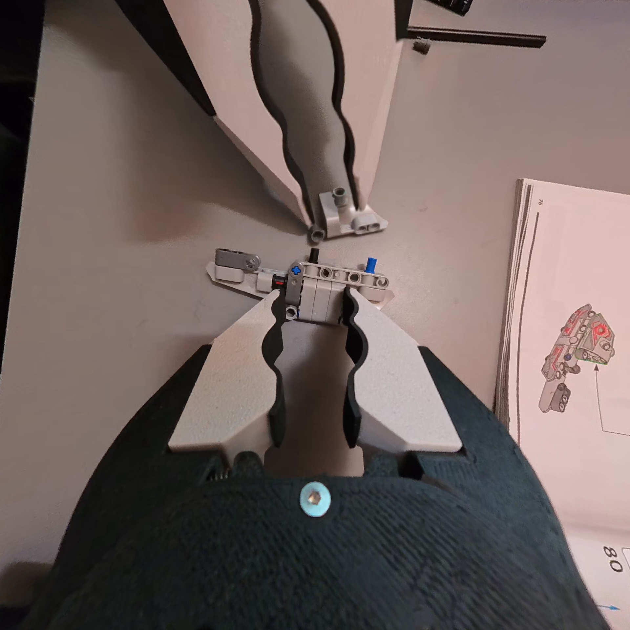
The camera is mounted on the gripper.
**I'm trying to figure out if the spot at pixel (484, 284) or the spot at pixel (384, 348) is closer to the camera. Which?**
spot at pixel (384, 348)

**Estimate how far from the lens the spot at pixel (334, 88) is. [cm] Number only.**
10.4

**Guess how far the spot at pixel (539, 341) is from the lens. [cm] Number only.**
15.5

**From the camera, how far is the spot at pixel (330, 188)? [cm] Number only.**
16.2

